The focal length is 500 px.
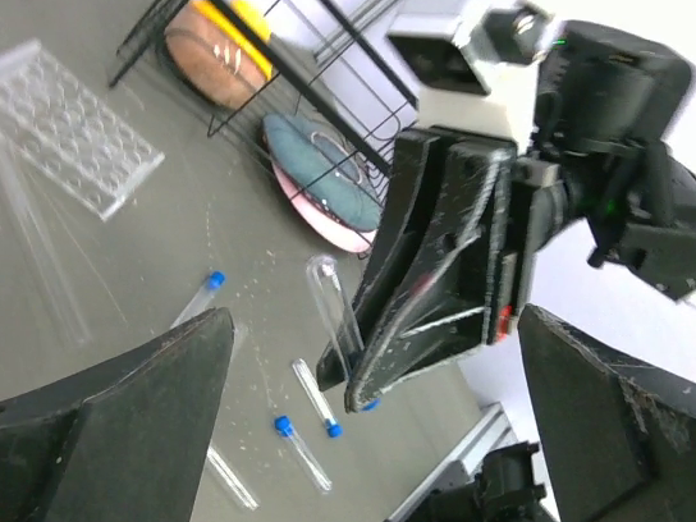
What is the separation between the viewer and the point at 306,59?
0.892 metres

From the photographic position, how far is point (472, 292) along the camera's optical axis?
0.776 ft

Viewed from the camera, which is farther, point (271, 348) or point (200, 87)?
point (200, 87)

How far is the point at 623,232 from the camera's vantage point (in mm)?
270

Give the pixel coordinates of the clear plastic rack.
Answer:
(63, 127)

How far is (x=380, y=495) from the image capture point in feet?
1.746

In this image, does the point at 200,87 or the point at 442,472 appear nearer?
the point at 200,87

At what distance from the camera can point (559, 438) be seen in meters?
0.113

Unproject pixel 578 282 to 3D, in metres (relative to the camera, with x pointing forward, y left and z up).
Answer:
(0.761, -0.360, -0.033)

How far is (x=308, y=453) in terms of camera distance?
48.3cm

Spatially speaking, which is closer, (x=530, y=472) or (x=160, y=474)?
(x=160, y=474)

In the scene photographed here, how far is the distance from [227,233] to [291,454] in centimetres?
23.2

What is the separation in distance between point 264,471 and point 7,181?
0.308 meters

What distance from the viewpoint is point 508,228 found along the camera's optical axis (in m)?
0.230

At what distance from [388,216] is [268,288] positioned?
333 millimetres

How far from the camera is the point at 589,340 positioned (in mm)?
109

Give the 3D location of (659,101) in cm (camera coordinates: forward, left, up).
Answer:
(24.6, -15.9, 8.2)

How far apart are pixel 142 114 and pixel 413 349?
0.422m
